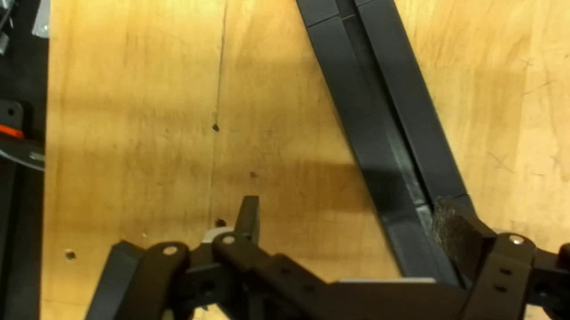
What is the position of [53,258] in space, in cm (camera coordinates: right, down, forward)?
(-19.6, 8.2, 27.5)

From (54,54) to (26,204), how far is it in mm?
196

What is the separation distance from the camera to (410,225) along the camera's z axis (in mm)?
250

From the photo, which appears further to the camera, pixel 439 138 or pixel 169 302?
pixel 439 138

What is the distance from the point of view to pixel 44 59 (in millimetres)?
355

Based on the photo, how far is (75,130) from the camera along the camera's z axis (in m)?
0.268

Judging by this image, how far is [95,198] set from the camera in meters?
0.270

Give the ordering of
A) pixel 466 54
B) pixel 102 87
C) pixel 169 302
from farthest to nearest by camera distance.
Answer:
pixel 102 87, pixel 466 54, pixel 169 302

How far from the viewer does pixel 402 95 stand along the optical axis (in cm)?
24.6

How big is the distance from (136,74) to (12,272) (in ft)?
0.965

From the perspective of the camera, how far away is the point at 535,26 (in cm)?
23.9

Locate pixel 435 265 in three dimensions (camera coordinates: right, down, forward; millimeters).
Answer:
(114, 79, 250)

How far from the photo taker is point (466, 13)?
0.242 metres

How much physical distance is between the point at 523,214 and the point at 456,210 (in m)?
0.149

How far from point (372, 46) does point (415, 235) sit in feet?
0.485

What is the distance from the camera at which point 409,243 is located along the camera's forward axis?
0.824ft

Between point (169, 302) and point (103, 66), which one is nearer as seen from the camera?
point (169, 302)

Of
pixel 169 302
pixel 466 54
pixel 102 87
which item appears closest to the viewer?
pixel 169 302

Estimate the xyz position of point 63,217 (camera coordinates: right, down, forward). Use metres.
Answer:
(-0.186, 0.046, 0.273)

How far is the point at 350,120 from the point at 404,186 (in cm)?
6.5

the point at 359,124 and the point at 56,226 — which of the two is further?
the point at 56,226

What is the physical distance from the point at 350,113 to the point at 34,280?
0.392 m

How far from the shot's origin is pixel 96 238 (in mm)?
272
